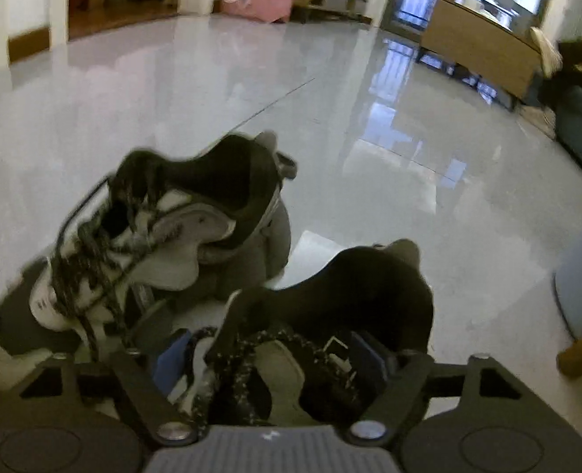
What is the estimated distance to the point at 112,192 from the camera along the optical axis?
0.169 metres

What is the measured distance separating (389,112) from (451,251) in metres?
0.416

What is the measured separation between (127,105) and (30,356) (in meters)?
0.441

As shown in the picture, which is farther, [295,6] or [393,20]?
[393,20]

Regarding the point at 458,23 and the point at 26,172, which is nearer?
the point at 26,172

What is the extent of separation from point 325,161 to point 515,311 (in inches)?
12.04

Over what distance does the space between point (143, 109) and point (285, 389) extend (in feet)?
1.530

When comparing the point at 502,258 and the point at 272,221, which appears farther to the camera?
the point at 502,258

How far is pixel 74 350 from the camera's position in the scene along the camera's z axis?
0.131 metres

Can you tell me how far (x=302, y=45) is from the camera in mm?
1017

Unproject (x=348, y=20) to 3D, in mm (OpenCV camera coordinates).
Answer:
(530, -1943, 2493)

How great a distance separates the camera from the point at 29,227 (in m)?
0.243

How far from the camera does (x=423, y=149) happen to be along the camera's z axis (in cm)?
55.4

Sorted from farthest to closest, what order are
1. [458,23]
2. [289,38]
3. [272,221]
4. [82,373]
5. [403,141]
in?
[458,23], [289,38], [403,141], [272,221], [82,373]

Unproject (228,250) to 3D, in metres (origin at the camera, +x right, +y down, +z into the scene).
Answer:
(-0.036, 0.008, 0.190)

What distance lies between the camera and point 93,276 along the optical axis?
5.43 inches

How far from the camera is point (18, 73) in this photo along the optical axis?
0.529m

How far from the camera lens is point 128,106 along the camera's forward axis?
1.459 feet

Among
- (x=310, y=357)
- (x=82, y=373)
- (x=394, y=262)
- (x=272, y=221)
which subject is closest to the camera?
(x=82, y=373)

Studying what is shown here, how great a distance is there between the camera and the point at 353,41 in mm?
1398

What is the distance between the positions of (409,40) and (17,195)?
11.049 ft

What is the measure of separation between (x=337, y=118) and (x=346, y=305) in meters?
0.461

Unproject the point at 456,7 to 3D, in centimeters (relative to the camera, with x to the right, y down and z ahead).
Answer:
(83.7, -115.4, 121.1)
